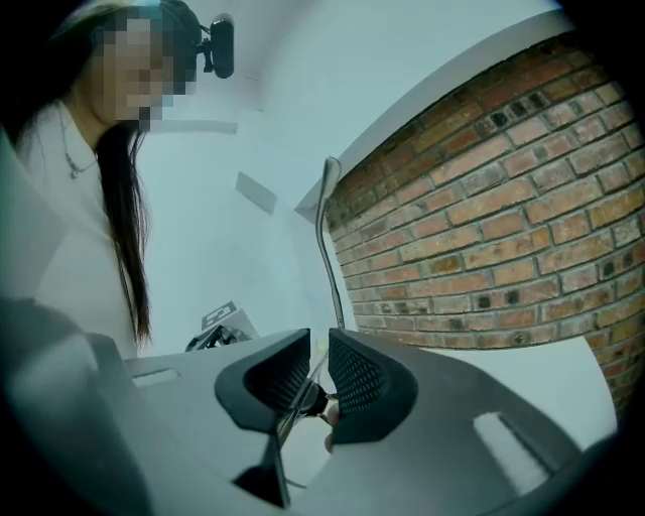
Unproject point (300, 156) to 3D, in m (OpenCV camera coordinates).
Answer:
(-0.087, -0.397, 0.536)

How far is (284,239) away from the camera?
2.137 feet

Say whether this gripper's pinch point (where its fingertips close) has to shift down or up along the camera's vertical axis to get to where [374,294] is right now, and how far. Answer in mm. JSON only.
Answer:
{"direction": "down", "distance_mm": 98}

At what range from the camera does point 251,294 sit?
55.6 centimetres

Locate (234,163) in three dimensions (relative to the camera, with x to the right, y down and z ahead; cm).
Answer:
(-44.8, -47.0, 63.4)

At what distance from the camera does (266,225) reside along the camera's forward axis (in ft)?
2.09

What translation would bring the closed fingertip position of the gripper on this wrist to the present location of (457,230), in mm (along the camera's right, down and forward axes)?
(357, -121, 210)

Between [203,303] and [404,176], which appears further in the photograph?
[203,303]

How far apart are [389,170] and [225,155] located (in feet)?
2.59

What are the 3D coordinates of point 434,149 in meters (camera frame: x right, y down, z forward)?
(0.316, -0.301, 0.316)

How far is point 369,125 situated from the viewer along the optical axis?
1.012 feet

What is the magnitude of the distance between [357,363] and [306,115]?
0.72 m

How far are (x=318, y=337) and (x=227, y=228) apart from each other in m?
0.60

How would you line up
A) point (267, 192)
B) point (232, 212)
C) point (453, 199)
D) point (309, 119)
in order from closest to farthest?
point (453, 199) < point (309, 119) < point (232, 212) < point (267, 192)

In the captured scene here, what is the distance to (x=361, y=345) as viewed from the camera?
74 mm

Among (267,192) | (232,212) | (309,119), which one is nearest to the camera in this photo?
(309,119)

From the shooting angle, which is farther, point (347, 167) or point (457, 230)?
point (347, 167)

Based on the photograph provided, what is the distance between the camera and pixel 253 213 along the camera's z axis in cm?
62.6

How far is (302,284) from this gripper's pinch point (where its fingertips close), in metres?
0.54

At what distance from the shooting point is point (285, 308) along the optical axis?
58.9 cm

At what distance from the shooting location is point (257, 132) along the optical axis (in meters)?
0.72

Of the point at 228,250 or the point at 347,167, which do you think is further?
the point at 228,250

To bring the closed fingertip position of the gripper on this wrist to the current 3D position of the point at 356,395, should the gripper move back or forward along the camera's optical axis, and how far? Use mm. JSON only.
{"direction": "back", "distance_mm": 40}

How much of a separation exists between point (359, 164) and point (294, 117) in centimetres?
36.3

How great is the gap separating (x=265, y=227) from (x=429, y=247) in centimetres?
62.0

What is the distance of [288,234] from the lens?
66.3cm

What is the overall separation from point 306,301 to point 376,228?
0.41 metres
